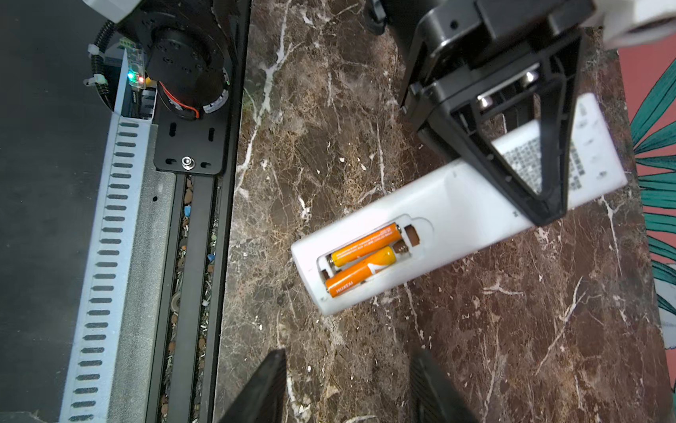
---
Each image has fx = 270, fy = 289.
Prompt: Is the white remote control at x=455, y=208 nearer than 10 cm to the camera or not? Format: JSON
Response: {"estimate": false}

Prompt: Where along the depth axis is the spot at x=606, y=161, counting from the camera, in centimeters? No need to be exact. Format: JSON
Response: {"estimate_cm": 13}

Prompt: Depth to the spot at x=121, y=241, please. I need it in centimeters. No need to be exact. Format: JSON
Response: {"estimate_cm": 29}

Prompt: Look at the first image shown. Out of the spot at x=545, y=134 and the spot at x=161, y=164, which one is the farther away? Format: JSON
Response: {"estimate": "spot at x=161, y=164"}

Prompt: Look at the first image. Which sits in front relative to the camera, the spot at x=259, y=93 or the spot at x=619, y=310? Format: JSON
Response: {"estimate": "spot at x=259, y=93"}

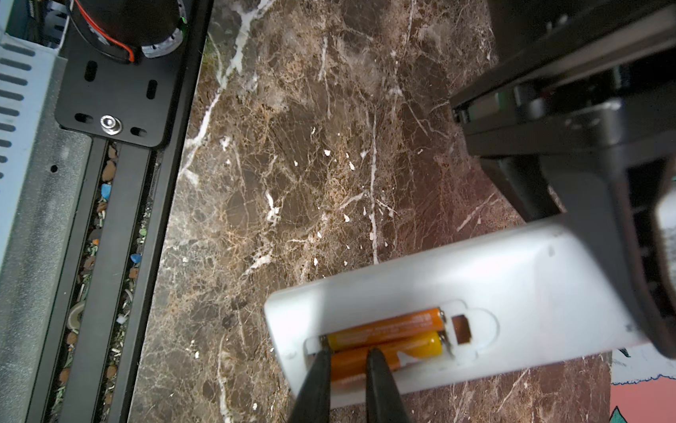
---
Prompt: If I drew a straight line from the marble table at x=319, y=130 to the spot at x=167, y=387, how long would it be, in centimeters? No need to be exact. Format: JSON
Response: {"estimate_cm": 26}

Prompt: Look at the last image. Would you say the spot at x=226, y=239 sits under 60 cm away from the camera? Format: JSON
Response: {"estimate": true}

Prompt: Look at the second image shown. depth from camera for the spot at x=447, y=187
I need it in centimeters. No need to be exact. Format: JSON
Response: {"estimate_cm": 34}

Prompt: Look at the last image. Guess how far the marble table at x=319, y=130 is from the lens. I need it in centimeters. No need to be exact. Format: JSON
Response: {"estimate_cm": 29}

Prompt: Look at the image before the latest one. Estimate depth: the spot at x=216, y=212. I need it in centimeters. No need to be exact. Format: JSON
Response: {"estimate_cm": 32}

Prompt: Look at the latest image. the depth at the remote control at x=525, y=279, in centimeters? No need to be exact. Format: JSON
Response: {"estimate_cm": 9}

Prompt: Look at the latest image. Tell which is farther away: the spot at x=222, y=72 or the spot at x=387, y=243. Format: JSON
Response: {"estimate": "spot at x=387, y=243"}

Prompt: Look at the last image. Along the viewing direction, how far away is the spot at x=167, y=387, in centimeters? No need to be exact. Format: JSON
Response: {"estimate_cm": 23}

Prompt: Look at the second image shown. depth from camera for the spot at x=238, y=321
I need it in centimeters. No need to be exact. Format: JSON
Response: {"estimate_cm": 25}

